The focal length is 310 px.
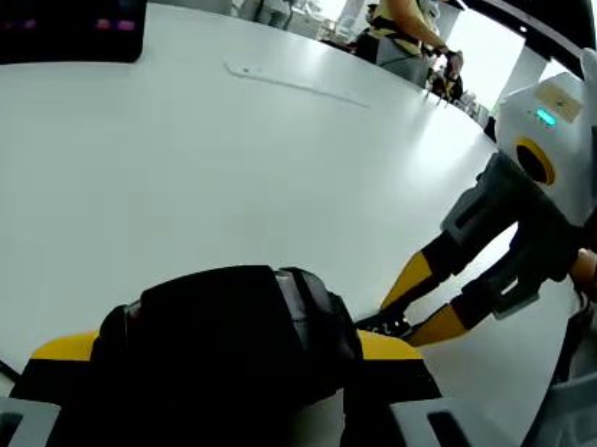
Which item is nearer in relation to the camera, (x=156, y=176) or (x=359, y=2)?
(x=156, y=176)

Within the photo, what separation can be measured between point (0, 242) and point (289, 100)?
397 millimetres

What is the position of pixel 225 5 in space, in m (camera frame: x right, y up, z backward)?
(-0.226, 0.787, -0.872)

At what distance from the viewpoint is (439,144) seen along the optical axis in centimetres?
63.9

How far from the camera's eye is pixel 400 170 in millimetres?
408

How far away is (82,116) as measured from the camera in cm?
21.1

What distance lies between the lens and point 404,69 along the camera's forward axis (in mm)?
1380

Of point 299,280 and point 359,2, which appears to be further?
point 359,2

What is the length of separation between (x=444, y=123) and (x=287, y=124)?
797 mm

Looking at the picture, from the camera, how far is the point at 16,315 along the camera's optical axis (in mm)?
96

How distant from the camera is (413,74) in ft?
4.635

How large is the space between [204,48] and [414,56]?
1.321 m

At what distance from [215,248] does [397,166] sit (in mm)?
315

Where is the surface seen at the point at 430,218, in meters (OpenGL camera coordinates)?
(0.163, 0.003, -0.351)

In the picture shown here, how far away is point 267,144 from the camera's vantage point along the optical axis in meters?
0.303

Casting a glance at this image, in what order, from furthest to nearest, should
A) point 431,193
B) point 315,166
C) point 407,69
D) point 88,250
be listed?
point 407,69 > point 431,193 > point 315,166 > point 88,250

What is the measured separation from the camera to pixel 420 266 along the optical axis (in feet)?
0.629

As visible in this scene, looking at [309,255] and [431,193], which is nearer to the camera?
[309,255]

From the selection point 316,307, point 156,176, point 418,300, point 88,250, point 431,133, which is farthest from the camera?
point 431,133

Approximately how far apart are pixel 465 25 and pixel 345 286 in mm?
6736

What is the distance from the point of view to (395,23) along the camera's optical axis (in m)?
1.216

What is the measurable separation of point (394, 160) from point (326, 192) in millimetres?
192

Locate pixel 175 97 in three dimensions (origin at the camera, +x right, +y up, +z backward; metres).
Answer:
(-0.133, 0.140, -0.297)
